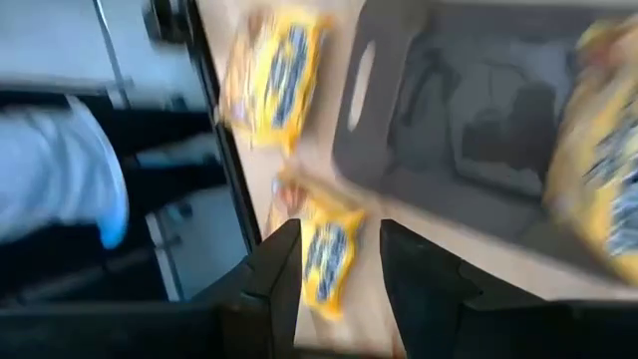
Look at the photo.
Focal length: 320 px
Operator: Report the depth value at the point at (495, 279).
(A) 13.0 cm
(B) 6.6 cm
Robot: (B)
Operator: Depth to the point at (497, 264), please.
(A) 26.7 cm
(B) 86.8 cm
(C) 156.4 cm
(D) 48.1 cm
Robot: (A)
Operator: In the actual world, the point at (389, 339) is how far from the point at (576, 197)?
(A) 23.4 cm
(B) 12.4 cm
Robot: (A)
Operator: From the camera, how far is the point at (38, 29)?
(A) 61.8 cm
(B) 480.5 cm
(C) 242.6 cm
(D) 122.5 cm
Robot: (C)
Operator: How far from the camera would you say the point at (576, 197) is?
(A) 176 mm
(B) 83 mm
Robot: (A)
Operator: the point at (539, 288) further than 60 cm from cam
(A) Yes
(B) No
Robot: (B)
